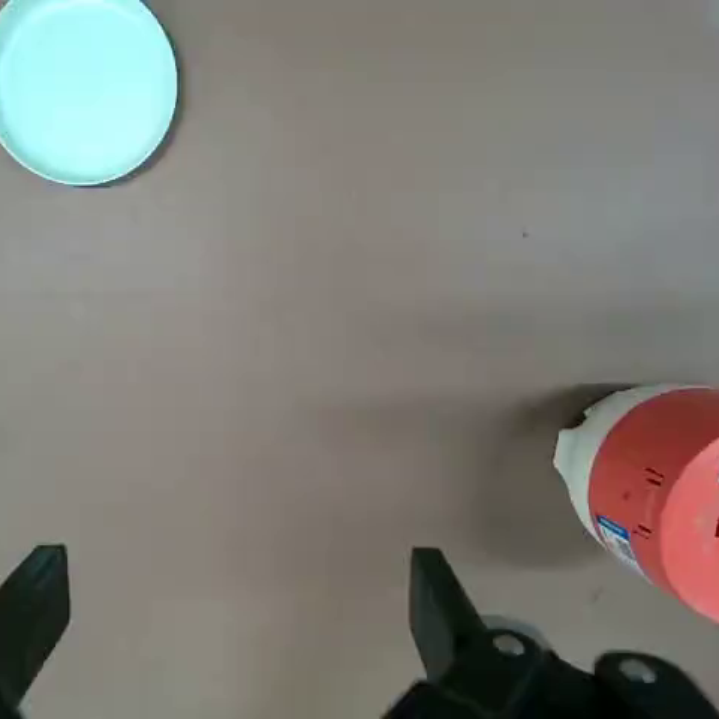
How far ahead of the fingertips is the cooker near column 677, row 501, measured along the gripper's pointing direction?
Along the gripper's pointing direction, the cooker near column 677, row 501 lies ahead of the fingertips by 0.268 m.
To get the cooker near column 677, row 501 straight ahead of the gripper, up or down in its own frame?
In gripper coordinates, pointing straight at the cooker near column 677, row 501 requires the gripper to move down.
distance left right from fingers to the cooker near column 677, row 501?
Relative to the jaws, the side-to-side position of the cooker near column 677, row 501 is 0.303 m to the right.
